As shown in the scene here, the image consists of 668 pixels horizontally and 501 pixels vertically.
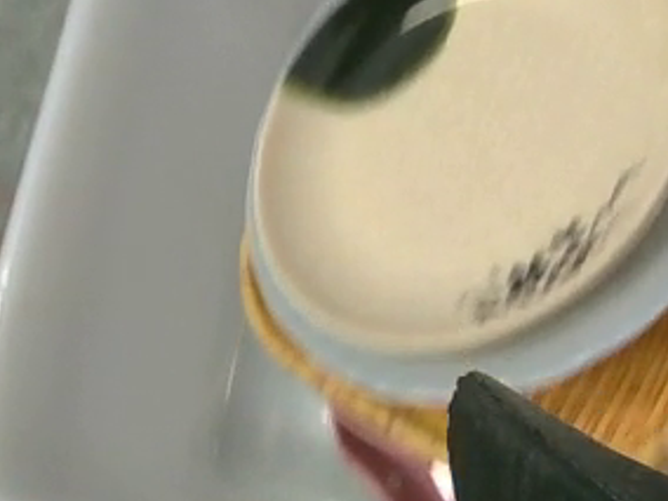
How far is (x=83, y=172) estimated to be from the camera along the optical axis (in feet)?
1.287

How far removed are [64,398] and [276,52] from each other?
0.196 m

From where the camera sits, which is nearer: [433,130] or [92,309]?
[433,130]

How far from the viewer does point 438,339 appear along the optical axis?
27.8 centimetres

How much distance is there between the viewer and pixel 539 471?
10.7cm

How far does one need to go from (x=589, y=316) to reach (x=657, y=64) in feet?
0.242

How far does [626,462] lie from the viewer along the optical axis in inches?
4.29

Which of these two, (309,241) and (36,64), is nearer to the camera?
(309,241)

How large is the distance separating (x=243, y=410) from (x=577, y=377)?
0.635 ft

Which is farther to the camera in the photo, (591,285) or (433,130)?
(433,130)

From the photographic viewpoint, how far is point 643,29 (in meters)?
0.278

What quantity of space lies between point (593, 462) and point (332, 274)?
0.680 ft

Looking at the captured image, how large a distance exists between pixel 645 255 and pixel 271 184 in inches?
5.25

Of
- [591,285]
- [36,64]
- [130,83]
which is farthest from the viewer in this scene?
[36,64]

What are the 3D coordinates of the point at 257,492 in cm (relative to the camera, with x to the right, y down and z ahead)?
(-3.6, 11.3, 42.5)

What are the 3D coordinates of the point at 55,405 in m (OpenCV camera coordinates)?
(-0.119, 0.066, 0.382)

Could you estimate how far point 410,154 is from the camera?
0.318m

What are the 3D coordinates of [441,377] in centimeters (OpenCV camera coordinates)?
(3.1, 3.8, 28.3)

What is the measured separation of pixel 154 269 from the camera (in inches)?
16.44

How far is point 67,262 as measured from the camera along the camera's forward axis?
1.269 feet

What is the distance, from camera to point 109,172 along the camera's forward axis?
40.2cm

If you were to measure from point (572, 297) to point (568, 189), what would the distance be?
1.34 inches

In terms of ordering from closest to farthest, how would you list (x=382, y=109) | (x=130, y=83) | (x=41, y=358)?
1. (x=382, y=109)
2. (x=41, y=358)
3. (x=130, y=83)
